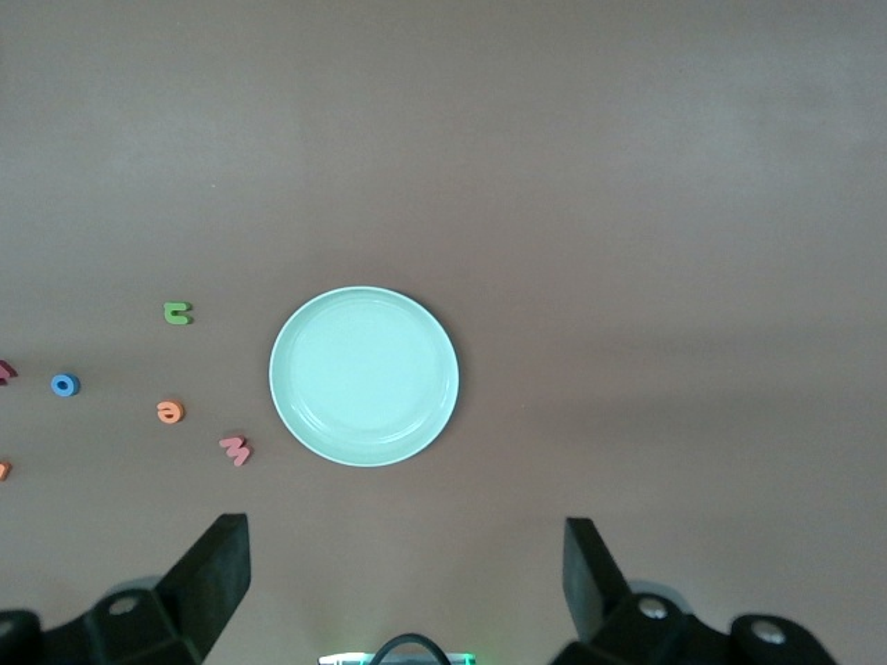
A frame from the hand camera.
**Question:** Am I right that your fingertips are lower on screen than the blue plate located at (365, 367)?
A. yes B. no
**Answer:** A. yes

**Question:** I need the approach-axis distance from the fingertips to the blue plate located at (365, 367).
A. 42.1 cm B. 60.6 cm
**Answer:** A. 42.1 cm

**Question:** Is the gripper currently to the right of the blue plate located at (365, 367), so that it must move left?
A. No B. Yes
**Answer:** B. Yes

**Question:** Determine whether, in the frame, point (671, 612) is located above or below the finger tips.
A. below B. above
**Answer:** A. below

